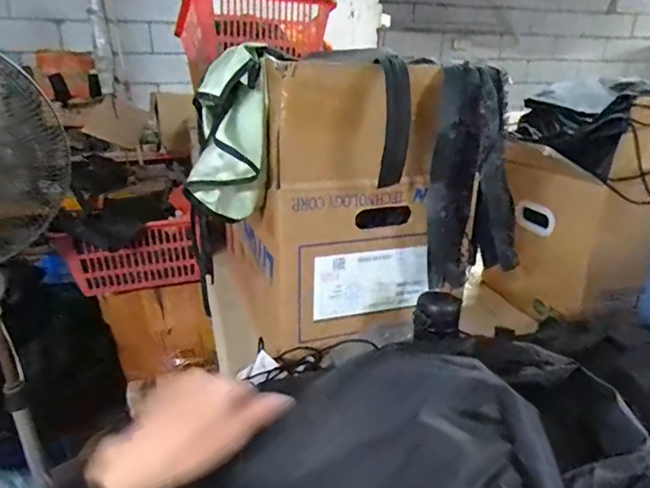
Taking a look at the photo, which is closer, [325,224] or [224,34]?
[325,224]

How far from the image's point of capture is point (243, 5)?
3.606ft

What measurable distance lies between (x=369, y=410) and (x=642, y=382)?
341mm

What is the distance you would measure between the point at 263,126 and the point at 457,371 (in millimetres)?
376

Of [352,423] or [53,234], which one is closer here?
[352,423]

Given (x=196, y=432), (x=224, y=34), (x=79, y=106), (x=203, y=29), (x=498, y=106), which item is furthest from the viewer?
(x=79, y=106)

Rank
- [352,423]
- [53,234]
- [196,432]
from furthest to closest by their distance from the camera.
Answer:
[53,234] → [352,423] → [196,432]

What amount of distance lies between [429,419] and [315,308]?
0.308 metres

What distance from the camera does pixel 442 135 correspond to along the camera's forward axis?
609 mm

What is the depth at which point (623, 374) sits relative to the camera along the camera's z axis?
543 mm

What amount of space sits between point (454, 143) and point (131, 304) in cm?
93.7

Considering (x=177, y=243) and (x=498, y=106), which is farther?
(x=177, y=243)

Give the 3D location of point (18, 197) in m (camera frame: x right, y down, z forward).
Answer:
(-0.904, -0.137, 1.389)

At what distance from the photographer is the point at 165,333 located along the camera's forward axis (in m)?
1.268

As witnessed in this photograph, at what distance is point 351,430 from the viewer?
0.397 meters

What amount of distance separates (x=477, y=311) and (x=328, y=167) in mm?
449

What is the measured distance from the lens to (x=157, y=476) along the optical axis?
34.0 centimetres

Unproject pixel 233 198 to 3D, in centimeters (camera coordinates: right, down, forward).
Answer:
(-12.4, -6.2, 63.7)

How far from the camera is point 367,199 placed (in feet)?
2.103

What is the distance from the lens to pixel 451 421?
1.270 feet

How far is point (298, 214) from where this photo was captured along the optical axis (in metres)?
0.621

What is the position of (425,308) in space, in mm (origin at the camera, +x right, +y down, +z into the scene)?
(138, 89, 647)

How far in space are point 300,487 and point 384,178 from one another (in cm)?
36.9
